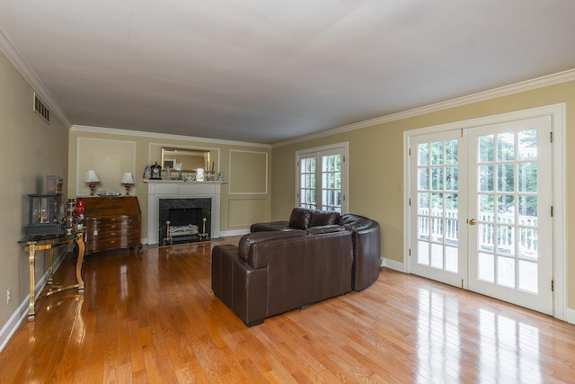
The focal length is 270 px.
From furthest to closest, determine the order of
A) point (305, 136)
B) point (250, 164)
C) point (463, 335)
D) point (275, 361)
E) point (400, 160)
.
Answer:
point (250, 164) → point (305, 136) → point (400, 160) → point (463, 335) → point (275, 361)

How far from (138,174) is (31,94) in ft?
9.89

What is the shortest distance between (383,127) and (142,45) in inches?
137

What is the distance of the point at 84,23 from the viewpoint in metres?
1.86

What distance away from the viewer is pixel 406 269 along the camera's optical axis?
407cm

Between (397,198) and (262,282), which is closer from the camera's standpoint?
(262,282)

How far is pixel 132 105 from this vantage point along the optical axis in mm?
3789

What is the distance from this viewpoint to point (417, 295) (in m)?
3.25

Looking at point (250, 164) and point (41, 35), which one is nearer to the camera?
point (41, 35)

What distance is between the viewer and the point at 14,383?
68.7 inches

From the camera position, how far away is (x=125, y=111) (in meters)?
4.07

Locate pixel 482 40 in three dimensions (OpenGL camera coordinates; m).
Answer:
(1.44, 1.13, -2.02)

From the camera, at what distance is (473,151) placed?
3293 millimetres

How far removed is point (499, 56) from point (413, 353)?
2.52 m

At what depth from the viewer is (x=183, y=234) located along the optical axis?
6.25 meters

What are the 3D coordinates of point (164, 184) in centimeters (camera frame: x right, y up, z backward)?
(-265, 16, -589)

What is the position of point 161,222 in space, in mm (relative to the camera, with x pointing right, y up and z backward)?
(-2700, -653, -5840)

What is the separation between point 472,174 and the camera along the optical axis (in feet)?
10.9

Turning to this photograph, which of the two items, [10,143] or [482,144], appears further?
[482,144]

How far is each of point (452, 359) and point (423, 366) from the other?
0.88 ft

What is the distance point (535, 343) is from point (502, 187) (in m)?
1.58

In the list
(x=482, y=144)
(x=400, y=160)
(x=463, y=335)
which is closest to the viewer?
(x=463, y=335)

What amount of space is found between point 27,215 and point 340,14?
132 inches
